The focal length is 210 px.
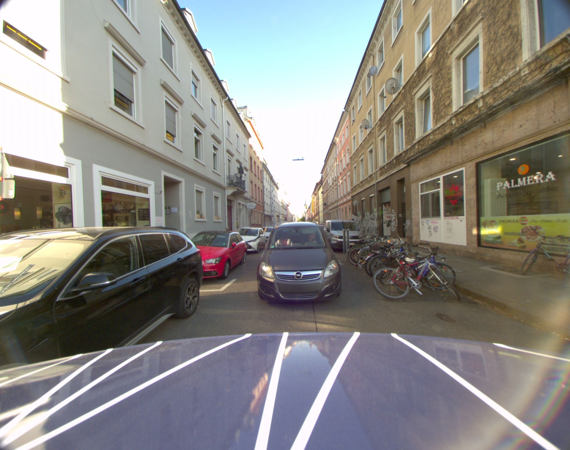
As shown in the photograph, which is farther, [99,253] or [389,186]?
[389,186]

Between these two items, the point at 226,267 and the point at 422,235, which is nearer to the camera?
the point at 226,267

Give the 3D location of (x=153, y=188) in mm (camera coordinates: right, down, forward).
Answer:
(-5409, -1519, 8732)

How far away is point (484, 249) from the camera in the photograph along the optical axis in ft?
21.9

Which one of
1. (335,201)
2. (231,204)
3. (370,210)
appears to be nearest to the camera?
(370,210)

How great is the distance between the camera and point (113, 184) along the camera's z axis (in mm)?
6878

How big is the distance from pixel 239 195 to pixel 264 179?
57.6 ft

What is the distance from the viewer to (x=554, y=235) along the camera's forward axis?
4805 millimetres

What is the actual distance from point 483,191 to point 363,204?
44.7 ft

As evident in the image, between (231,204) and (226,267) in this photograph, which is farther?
(231,204)

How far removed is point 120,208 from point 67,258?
8.77m

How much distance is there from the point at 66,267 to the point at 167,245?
1.51 meters

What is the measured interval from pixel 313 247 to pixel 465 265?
5.50 metres

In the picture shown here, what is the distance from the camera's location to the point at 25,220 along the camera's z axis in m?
8.66

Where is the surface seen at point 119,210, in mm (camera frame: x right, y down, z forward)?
(-6904, -590, 8852)

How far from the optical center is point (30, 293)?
2567 mm

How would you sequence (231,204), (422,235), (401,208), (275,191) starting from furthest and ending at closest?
(275,191), (231,204), (401,208), (422,235)

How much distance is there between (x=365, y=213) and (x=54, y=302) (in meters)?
20.8

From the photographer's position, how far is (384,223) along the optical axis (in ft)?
51.8

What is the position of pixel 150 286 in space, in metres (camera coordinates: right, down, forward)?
(-1.77, 0.81, 2.77)

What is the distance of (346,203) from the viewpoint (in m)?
27.1

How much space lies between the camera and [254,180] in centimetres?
2780

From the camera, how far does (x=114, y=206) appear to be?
9.26 m
